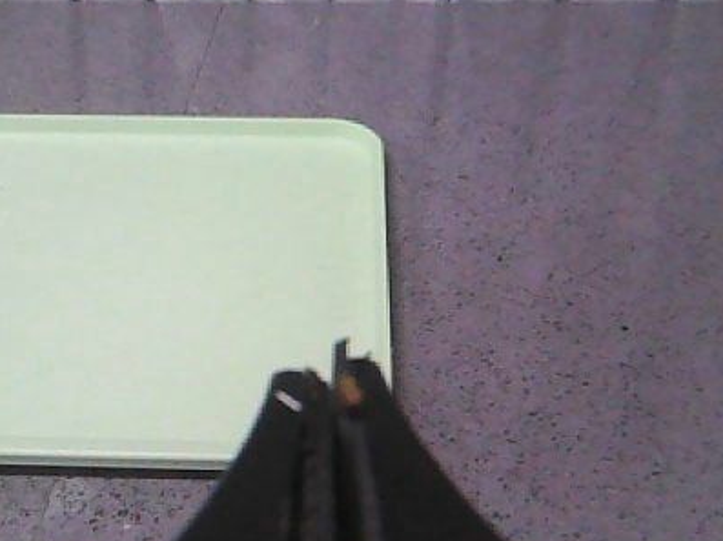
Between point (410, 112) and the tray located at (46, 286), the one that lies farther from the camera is point (410, 112).
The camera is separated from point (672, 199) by 19.6 inches.
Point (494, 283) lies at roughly 17.2 inches from the camera.
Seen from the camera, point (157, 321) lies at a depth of 16.0 inches.
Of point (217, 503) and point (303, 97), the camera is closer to point (217, 503).
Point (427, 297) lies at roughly 16.9 inches from the camera.
